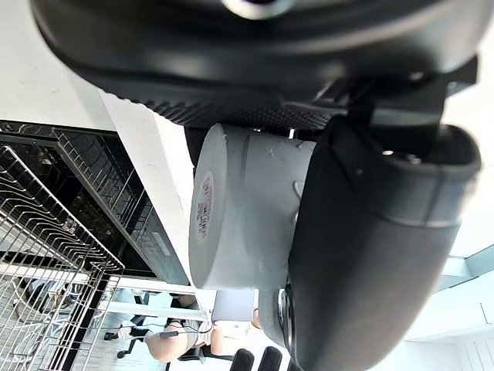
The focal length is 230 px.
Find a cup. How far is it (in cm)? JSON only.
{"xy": [247, 209], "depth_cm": 7.3}
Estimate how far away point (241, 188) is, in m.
0.073
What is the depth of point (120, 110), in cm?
19.3
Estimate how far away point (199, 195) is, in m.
0.094
